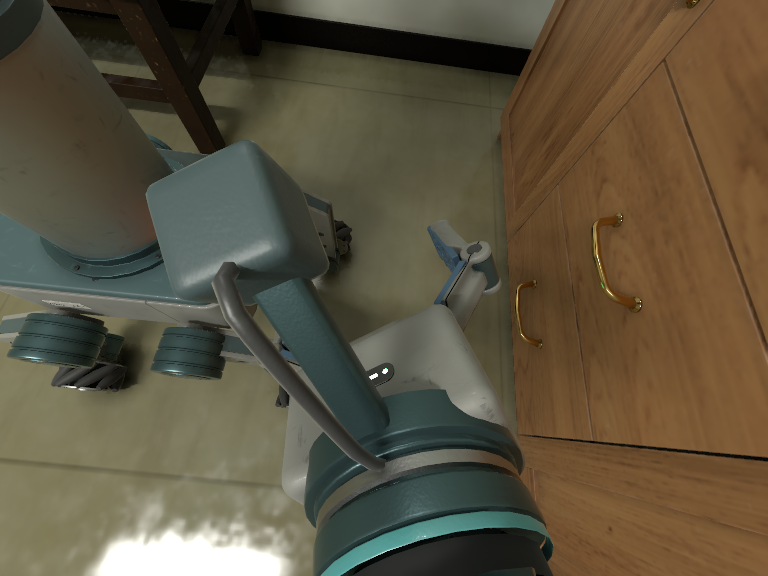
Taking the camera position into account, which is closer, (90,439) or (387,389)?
(387,389)

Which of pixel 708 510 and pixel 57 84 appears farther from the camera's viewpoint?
pixel 708 510

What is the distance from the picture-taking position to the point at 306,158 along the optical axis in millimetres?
996

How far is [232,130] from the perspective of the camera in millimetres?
1016

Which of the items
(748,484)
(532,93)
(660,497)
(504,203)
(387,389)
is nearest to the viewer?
(387,389)

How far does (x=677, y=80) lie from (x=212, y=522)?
1025 millimetres

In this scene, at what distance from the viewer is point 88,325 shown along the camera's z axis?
456mm

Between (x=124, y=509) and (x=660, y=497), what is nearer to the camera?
(x=660, y=497)

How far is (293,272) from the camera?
0.210 feet

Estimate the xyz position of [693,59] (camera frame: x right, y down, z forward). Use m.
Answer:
(0.356, -0.263, 0.372)

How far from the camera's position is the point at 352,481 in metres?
0.08

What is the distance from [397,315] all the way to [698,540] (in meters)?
0.61

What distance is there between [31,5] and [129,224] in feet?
0.62

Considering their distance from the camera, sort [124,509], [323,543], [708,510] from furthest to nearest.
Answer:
[124,509]
[708,510]
[323,543]

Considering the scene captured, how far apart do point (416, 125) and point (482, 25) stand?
1.319 ft

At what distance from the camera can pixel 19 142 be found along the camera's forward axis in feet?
0.82

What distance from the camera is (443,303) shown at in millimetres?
147

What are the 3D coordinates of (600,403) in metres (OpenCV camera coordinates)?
(0.303, 0.162, 0.453)

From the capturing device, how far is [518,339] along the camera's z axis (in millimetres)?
722

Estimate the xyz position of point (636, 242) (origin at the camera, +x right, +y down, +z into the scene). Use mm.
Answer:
(330, -59, 423)

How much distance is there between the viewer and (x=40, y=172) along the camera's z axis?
0.897 ft

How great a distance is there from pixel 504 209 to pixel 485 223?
0.08m
